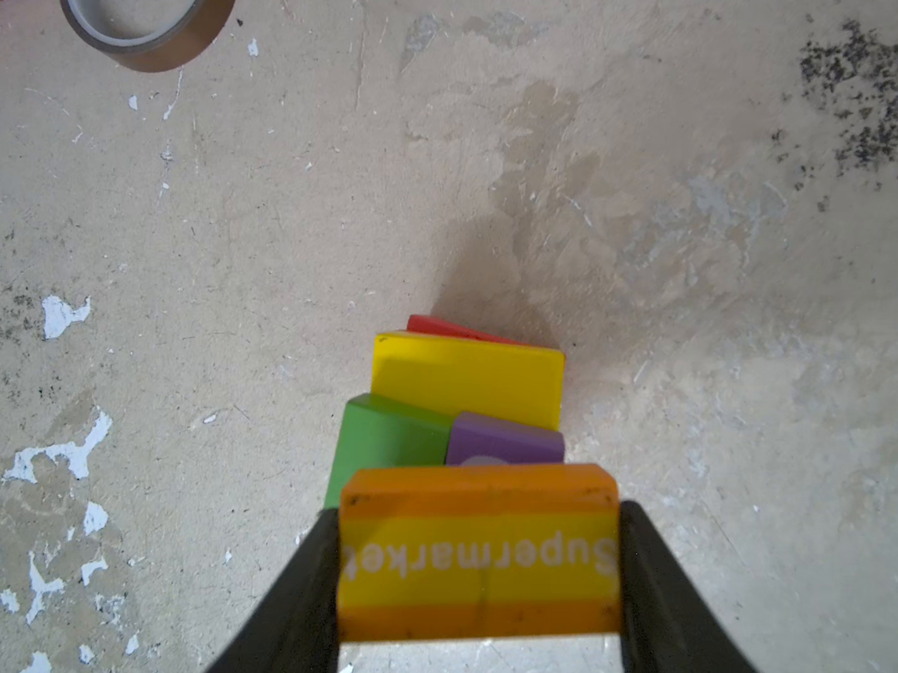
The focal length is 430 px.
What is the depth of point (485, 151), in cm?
19.3
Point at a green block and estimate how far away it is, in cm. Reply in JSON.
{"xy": [382, 440], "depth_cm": 11.6}
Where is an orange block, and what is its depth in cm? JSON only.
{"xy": [477, 565], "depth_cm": 7.4}
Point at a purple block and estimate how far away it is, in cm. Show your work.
Pixel: (503, 440)
Opposite edges: (450, 439), (562, 436)
Size in pixels = √((562 - 450)² + (439 - 436)²) = 112 px
Real size ≈ 3.0 cm
Distance from the camera = focal length · real size / size in pixels = 430 · 3.0 / 112 = 11.5 cm
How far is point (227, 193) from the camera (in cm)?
21.2
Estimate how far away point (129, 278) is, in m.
0.217
